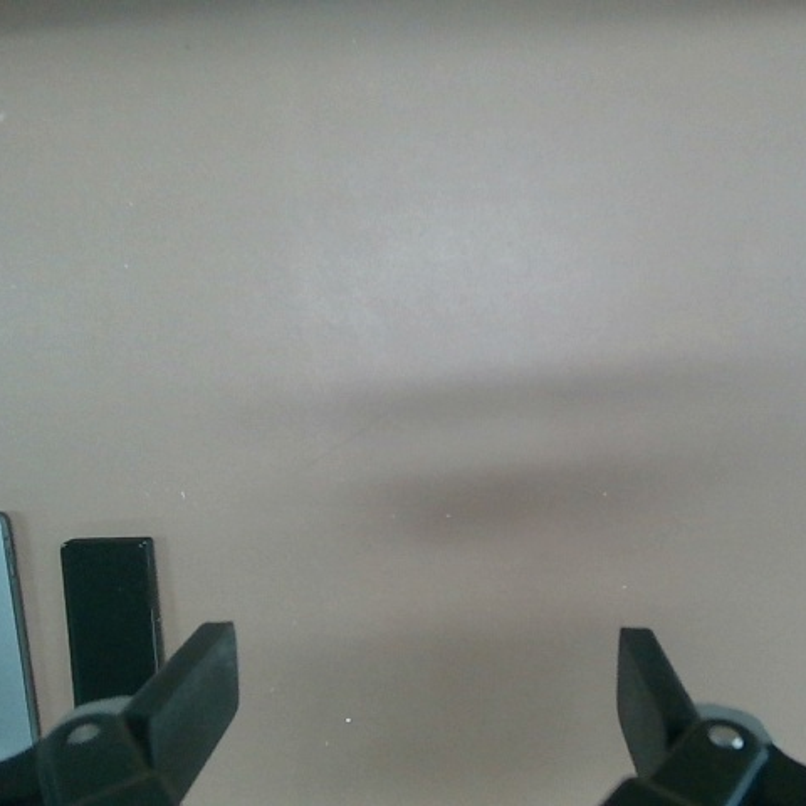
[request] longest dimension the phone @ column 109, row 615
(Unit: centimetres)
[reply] 13
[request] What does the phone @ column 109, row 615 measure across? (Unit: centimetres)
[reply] 8
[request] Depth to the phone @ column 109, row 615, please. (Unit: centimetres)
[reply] 53
